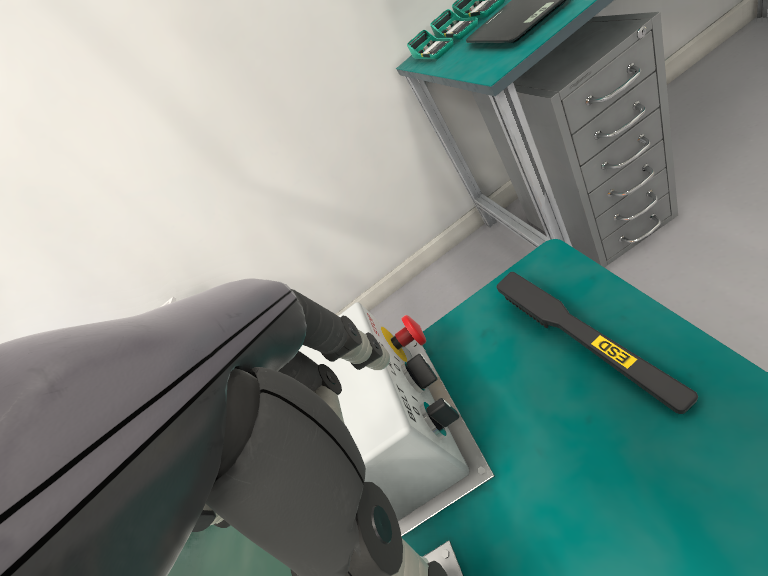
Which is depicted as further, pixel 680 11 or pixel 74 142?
pixel 680 11

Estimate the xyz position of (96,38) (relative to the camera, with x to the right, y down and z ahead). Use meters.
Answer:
(-0.770, -0.668, 0.968)

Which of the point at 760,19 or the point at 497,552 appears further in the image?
the point at 760,19

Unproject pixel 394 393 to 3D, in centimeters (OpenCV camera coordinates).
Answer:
(0.8, 7.6, 26.0)

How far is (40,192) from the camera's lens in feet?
3.663

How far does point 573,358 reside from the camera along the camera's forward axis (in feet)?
1.011

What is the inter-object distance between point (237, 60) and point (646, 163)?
1210 mm

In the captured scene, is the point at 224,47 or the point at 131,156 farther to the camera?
the point at 131,156

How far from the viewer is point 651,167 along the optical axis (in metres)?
1.005

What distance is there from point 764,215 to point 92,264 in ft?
6.903

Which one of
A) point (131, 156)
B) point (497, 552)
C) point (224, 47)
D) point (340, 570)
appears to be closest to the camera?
point (340, 570)

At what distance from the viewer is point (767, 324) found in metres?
0.856

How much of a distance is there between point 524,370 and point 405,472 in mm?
141

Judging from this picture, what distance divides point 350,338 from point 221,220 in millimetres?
1322

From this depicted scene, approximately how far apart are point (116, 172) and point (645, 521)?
145.9cm

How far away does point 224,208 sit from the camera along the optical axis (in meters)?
1.298

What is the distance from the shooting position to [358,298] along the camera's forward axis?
1.675 meters

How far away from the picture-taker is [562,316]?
1.019 feet

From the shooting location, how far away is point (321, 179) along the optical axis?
1341 mm

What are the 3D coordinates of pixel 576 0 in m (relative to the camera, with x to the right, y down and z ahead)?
(0.391, -0.584, 0.734)

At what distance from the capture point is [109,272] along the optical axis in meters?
1.304

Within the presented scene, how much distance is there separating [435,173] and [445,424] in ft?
4.301

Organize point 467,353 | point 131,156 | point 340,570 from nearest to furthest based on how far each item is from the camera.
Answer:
1. point 340,570
2. point 467,353
3. point 131,156
